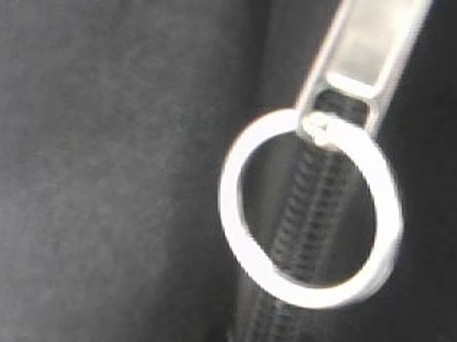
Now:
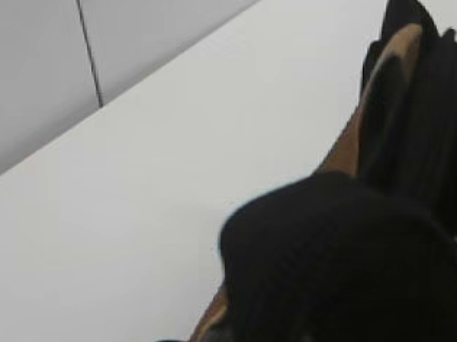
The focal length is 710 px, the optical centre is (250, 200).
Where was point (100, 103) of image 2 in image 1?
out of view
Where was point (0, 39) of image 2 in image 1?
out of view
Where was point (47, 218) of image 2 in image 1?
out of view
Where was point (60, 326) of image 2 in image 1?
out of view
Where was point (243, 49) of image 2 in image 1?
out of view
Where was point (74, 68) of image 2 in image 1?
out of view
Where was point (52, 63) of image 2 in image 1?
out of view
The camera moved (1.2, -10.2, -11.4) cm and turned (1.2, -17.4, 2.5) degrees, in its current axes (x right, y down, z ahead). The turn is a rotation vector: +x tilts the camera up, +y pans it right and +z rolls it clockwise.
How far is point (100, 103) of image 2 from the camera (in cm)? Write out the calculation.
Match in image 1: out of view, so can't triangulate
Estimated depth ≈ 61.4 cm
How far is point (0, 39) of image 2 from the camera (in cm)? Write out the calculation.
Match in image 1: out of view, so can't triangulate
Estimated depth ≈ 50.4 cm
